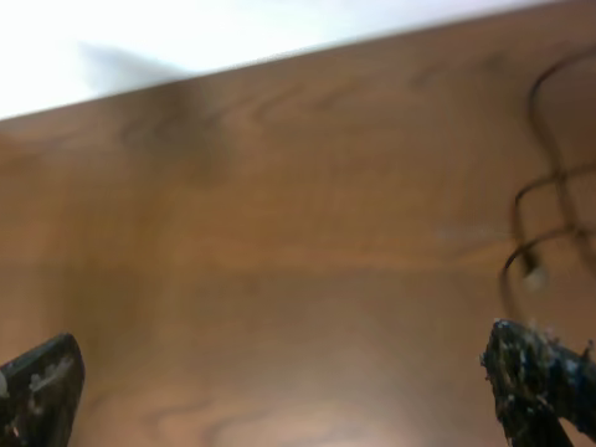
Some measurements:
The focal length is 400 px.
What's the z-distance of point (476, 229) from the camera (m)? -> 0.475 meters.
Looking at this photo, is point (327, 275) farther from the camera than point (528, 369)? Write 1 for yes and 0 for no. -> 1
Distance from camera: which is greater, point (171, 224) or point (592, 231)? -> Point (171, 224).
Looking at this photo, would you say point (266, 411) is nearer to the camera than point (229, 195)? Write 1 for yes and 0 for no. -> 1
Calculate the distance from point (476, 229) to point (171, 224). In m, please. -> 0.439 meters.
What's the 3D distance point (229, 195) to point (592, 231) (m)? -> 0.453 meters.
